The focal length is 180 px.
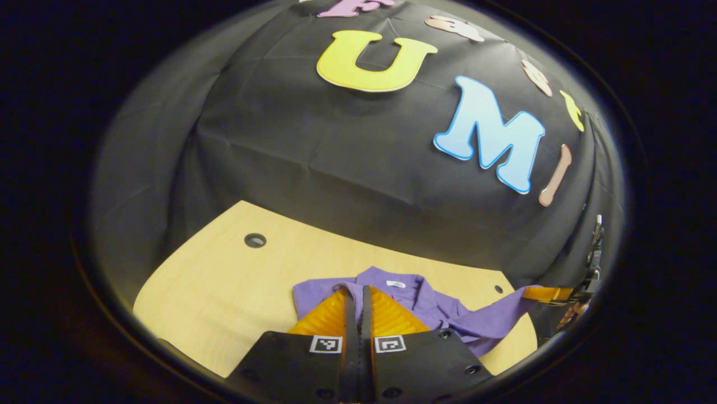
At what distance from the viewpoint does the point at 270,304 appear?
0.269 metres

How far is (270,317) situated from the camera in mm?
242

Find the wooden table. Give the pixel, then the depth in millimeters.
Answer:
(224, 292), 242 millimeters

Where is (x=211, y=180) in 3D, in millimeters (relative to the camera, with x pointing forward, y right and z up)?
(588, -652, 131)

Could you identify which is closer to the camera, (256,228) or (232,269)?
(232,269)

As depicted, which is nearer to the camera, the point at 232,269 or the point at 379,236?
the point at 232,269

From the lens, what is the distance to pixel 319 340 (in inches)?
2.48

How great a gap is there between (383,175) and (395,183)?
0.041 meters

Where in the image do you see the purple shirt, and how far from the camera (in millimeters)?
[425, 306], 371 millimeters

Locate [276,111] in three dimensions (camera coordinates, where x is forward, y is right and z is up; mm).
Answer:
(457, -264, 347)

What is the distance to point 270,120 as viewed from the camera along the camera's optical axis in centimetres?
47.4

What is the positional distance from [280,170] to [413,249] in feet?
1.799

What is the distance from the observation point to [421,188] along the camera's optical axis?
0.499 metres

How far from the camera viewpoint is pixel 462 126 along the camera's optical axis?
0.412m

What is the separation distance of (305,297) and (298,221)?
310mm

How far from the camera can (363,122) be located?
0.455m

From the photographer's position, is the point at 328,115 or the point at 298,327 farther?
the point at 328,115

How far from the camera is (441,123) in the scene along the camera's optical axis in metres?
0.427

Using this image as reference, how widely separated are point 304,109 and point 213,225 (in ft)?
1.544
